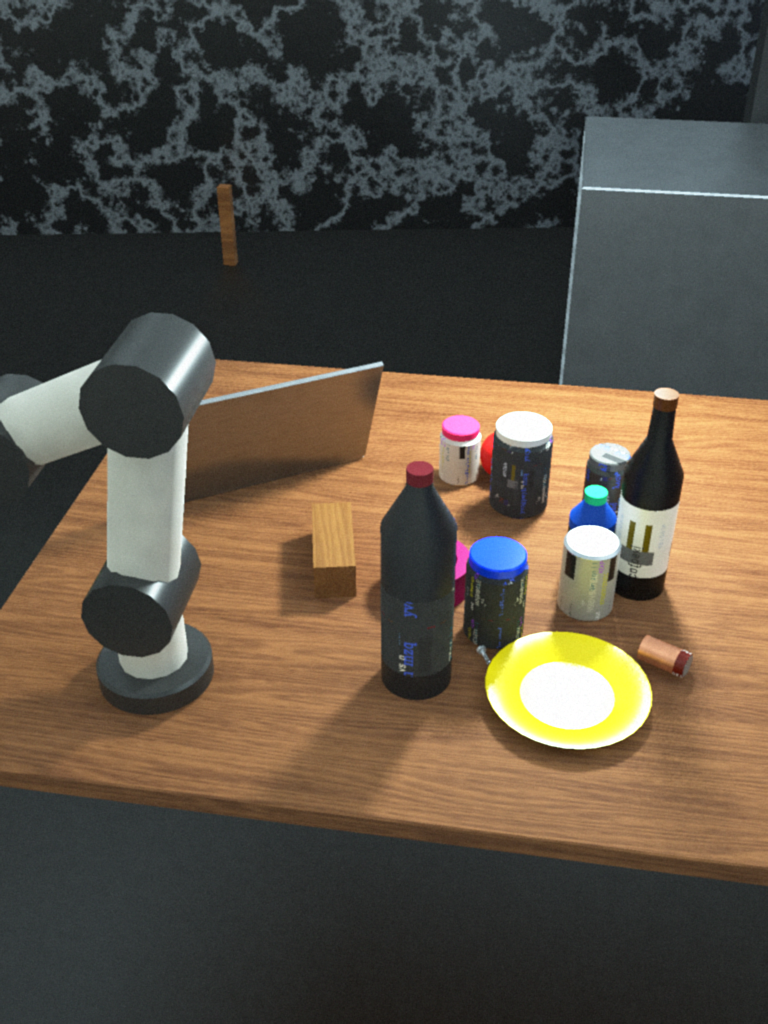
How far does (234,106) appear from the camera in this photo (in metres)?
4.552

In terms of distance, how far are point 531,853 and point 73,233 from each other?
4.235 meters

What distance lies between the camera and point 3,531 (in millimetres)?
3061

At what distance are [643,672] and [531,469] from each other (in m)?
0.370

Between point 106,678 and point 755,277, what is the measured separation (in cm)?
195.7

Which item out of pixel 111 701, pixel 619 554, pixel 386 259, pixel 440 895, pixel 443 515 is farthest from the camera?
pixel 386 259

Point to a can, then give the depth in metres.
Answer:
(588, 573), 1.437 metres

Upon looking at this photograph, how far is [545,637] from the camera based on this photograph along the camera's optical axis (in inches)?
56.67

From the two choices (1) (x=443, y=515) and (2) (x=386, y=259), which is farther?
(2) (x=386, y=259)

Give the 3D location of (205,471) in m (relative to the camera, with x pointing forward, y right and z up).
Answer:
(1.676, -0.268, 0.061)

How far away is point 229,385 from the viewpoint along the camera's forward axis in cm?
202.2

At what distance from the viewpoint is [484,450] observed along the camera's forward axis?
1.739 meters

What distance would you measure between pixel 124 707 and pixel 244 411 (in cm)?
47.0

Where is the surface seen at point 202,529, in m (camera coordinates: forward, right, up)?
(1.661, -0.270, -0.026)

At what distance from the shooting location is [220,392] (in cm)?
200.1

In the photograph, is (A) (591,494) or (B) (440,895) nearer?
(A) (591,494)

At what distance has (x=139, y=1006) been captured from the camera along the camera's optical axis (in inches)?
75.86

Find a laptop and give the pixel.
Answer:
[280,431]

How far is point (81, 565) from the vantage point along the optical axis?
5.221 ft
